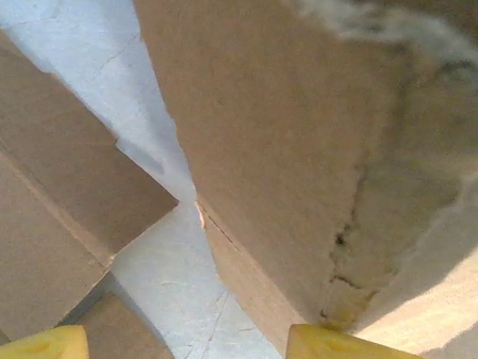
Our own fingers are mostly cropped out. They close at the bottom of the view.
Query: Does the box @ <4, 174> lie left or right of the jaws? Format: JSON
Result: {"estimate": "left"}
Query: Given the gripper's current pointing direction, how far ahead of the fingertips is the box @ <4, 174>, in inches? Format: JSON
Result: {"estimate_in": 4.2}
